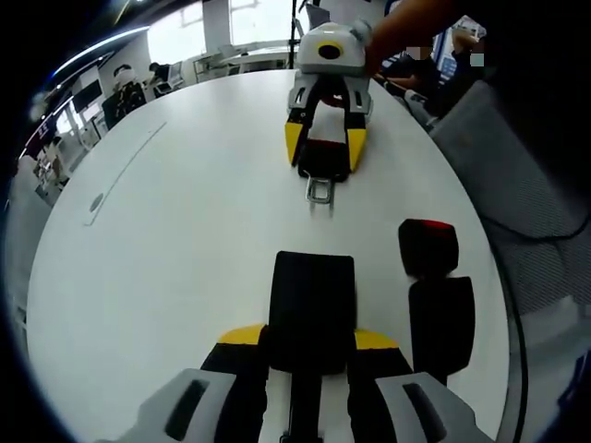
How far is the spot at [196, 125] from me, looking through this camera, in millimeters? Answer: Maybe 280 mm.
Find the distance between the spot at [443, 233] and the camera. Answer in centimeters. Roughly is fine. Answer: Roughly 13 cm from the viewpoint.
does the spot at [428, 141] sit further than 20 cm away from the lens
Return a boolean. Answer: True
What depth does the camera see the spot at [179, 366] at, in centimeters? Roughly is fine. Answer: Somewhere near 10 cm.
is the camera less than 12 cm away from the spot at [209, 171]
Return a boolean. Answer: False
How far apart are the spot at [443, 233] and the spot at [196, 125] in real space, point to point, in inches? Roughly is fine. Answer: I get 16 in.
